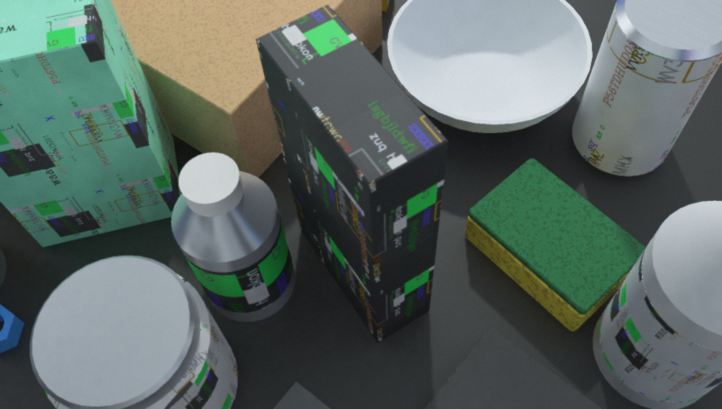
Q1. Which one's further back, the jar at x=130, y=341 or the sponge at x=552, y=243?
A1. the sponge

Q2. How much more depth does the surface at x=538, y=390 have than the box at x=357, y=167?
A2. 4.3 inches

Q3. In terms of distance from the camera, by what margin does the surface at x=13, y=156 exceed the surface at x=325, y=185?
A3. 2.0 inches

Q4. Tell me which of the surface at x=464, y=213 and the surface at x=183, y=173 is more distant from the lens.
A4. the surface at x=464, y=213

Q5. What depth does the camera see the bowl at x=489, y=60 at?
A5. 21.1 inches

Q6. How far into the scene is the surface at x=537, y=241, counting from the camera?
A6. 16.6 inches

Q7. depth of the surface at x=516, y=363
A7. 15.6 inches

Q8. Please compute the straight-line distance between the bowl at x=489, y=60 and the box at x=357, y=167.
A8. 11.4 inches

